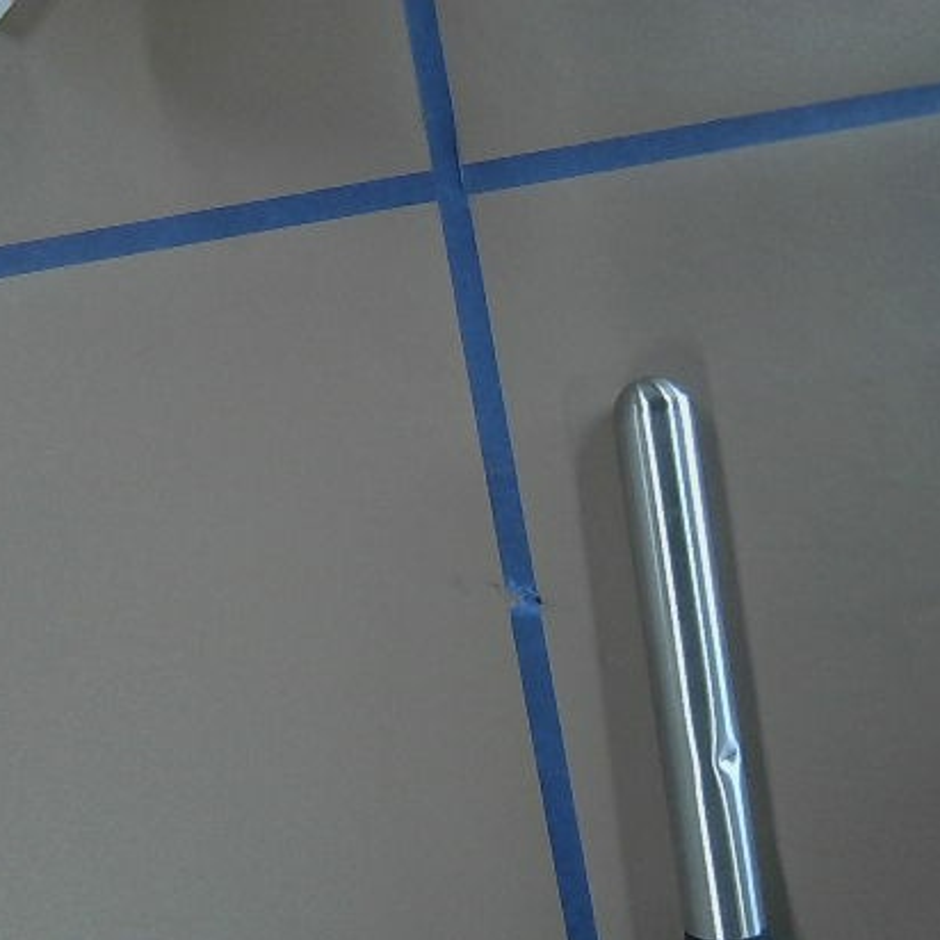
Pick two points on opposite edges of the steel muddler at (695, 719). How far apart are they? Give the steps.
True size ≈ 2.6 cm
Edges: (657, 725), (741, 712)
Apparent size = √((741 − 657)² + (725 − 712)²) = 85 px
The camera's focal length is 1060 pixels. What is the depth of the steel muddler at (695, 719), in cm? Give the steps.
Depth = focal length × true size ÷ apparent size = 1060 × 2.6 ÷ 85 = 32.4 cm
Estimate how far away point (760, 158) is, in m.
0.343
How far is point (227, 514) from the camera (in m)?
0.345
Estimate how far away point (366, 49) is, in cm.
34.1
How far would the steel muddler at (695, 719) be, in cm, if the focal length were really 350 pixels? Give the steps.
Depth = focal length × true size ÷ apparent size = 350 × 2.6 ÷ 85 = 10.7 cm
